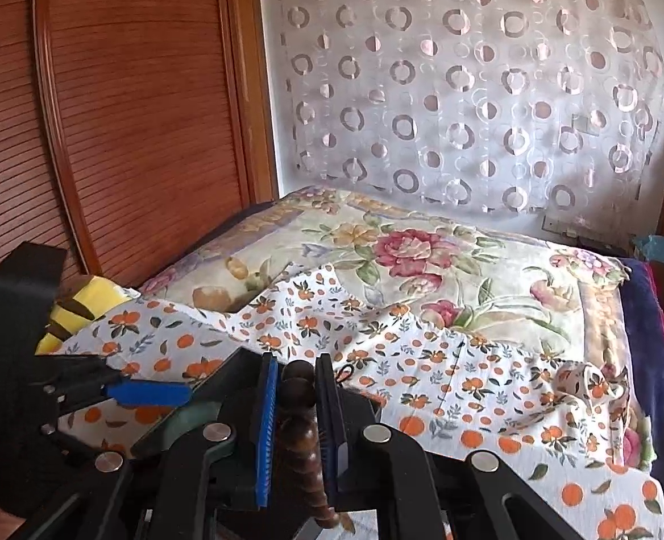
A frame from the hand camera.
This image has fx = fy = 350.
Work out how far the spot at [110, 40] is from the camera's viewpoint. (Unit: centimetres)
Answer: approximately 67.0 centimetres
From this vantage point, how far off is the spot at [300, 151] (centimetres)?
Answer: approximately 223.7 centimetres
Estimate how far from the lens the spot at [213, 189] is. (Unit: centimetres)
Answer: approximately 121.0 centimetres
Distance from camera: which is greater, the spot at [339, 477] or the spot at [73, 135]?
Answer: the spot at [73, 135]
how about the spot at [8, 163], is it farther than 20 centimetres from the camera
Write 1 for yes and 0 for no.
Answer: 1
